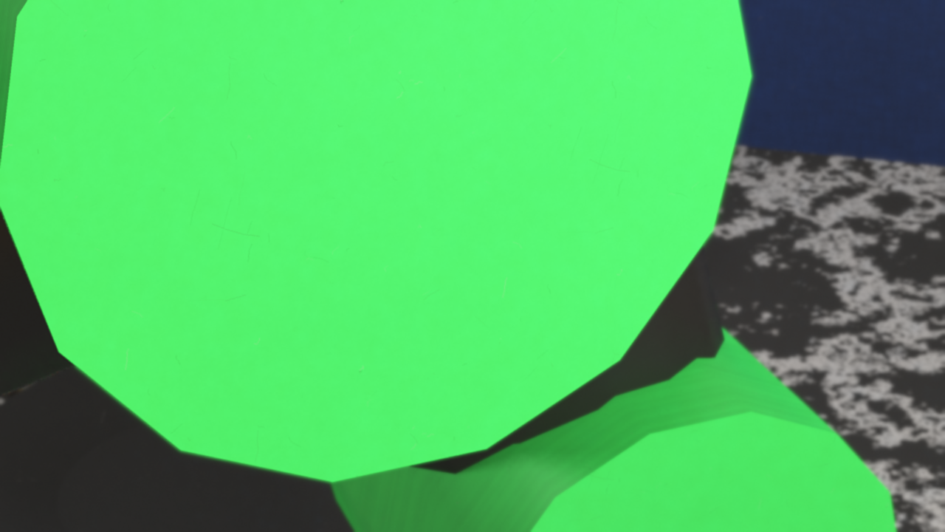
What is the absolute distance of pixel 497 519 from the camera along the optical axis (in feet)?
1.369

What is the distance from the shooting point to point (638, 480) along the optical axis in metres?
0.412

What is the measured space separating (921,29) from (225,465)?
2.218ft

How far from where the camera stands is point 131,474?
796 millimetres

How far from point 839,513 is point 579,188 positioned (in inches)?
7.22

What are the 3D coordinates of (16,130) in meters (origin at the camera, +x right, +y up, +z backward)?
(-0.055, 0.016, -0.244)

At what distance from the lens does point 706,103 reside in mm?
278

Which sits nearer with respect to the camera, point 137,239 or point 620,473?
point 137,239

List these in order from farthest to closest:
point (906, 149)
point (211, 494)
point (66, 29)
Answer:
point (906, 149) → point (211, 494) → point (66, 29)

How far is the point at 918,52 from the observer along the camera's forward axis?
1.310m

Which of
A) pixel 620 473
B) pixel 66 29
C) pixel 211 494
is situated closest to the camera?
pixel 66 29

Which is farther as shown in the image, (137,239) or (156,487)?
(156,487)

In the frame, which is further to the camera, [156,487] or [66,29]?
[156,487]

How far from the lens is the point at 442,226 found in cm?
27.1

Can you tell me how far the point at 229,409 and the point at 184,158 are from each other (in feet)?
0.122

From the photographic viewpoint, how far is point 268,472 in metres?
0.795

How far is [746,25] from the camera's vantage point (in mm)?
1341

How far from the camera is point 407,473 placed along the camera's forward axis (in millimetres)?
452

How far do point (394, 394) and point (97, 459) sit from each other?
0.550 metres

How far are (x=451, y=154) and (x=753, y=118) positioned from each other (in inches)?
44.14

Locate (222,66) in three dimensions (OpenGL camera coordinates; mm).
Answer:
(-31, 25, -250)

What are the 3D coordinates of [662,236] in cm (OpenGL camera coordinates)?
(2.7, 0.4, -28.4)

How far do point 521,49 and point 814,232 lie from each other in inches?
29.16
